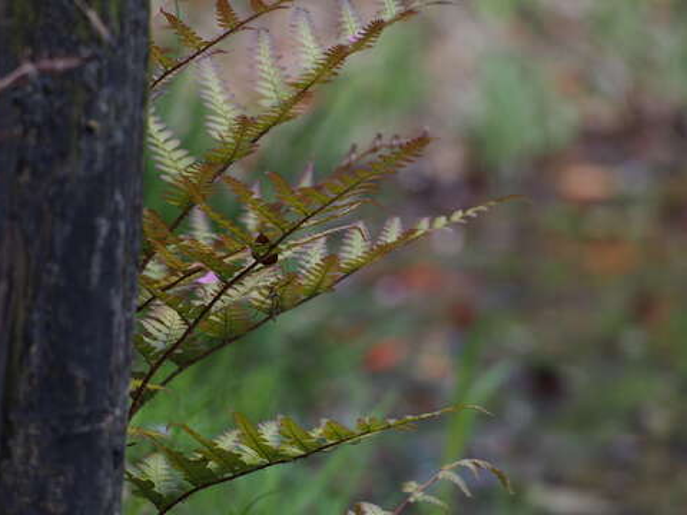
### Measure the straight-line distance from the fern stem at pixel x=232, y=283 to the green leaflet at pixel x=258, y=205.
5.4 centimeters

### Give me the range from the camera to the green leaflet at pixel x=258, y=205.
94.8 centimeters

